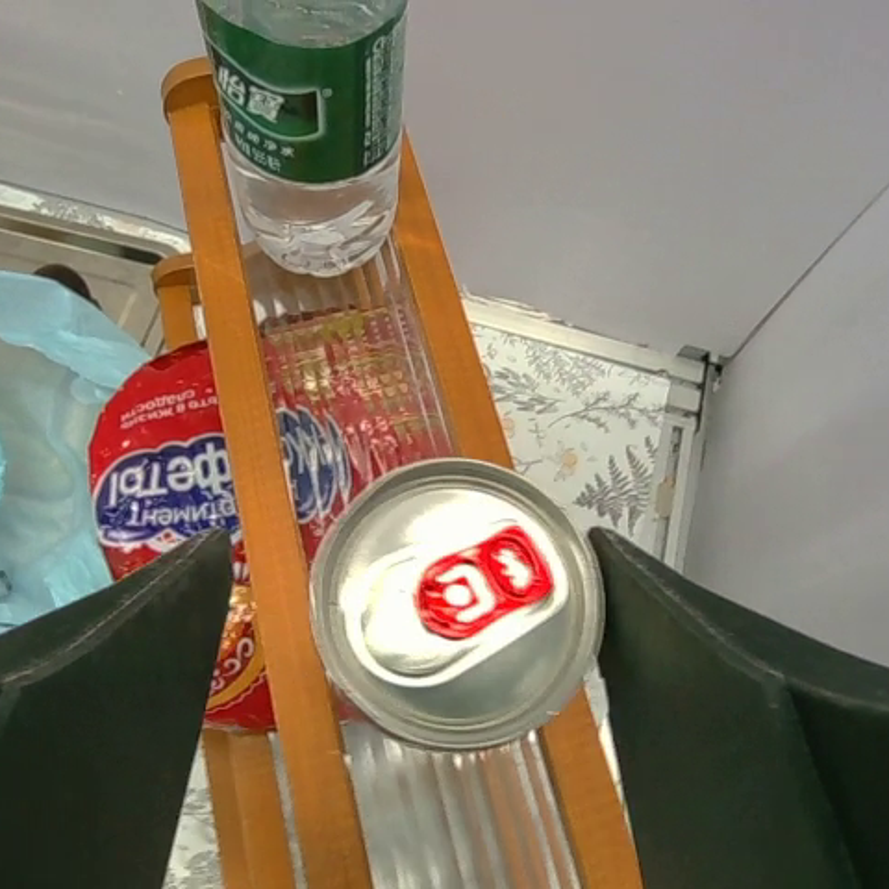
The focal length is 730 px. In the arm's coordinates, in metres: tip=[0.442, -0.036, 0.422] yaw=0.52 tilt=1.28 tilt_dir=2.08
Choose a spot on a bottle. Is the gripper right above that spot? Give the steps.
Bottle: at (308, 113)
Where the gripper would land: (406, 546)
Gap right in the image ≈ -0.032 m
Gap up in the image ≈ 0.140 m
Image right, in the arm's axes = (cos(yaw), sin(yaw)) = (cos(0.52), sin(0.52)) = (0.868, 0.497)
Image up, in the arm's axes = (-sin(yaw), cos(yaw)) = (-0.497, 0.868)
Move = gap right × image right + gap up × image up = -0.032 × (0.868, 0.497) + 0.140 × (-0.497, 0.868) = (-0.097, 0.106) m
Goal = tip + move = (0.442, -0.036) + (-0.097, 0.106) = (0.345, 0.070) m
Distance to move = √((-0.097)² + 0.106²) = 0.144 m
Lined up (within 0.02 m)? 0.144 ≥ 0.02, so no
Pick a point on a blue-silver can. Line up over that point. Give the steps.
Blue-silver can: at (452, 602)
Where the gripper would land: (406, 546)
Gap right in the image ≈ 0.008 m
Gap up in the image ≈ -0.014 m
Image right, in the arm's axes = (cos(yaw), sin(yaw)) = (cos(0.52), sin(0.52)) = (0.868, 0.497)
Image up, in the arm's axes = (-sin(yaw), cos(yaw)) = (-0.497, 0.868)
Move = gap right × image right + gap up × image up = 0.008 × (0.868, 0.497) + (-0.014) × (-0.497, 0.868) = (0.014, -0.008) m
Goal = tip + move = (0.442, -0.036) + (0.014, -0.008) = (0.456, -0.044) m
Distance to move = √(0.014² + (-0.008)²) = 0.016 m
Already lined up (within 0.02 m)? 0.016 < 0.02, so yes
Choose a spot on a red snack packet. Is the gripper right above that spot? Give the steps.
Red snack packet: at (189, 500)
Where the gripper would land: (406, 546)
Gap right in the image ≈ -0.095 m
Gap up in the image ≈ 0.072 m
Image right, in the arm's axes = (cos(yaw), sin(yaw)) = (cos(0.52), sin(0.52)) = (0.868, 0.497)
Image up, in the arm's axes = (-sin(yaw), cos(yaw)) = (-0.497, 0.868)
Move = gap right × image right + gap up × image up = -0.095 × (0.868, 0.497) + 0.072 × (-0.497, 0.868) = (-0.118, 0.015) m
Goal = tip + move = (0.442, -0.036) + (-0.118, 0.015) = (0.324, -0.021) m
Distance to move = √((-0.118)² + 0.015²) = 0.119 m
Lined up (within 0.02 m)? 0.119 ≥ 0.02, so no
